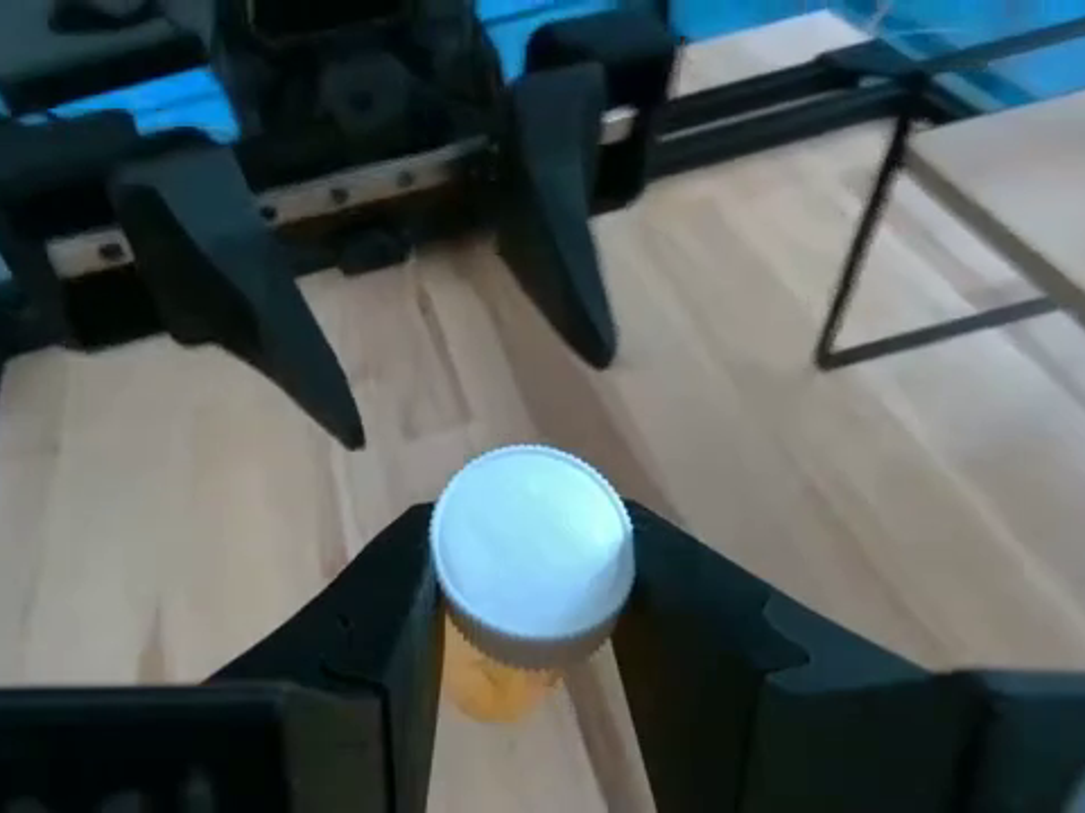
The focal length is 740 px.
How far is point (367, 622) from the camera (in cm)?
6.9
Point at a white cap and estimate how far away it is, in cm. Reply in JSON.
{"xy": [532, 561], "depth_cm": 9.0}
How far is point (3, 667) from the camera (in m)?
0.381
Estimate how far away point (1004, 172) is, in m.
0.295
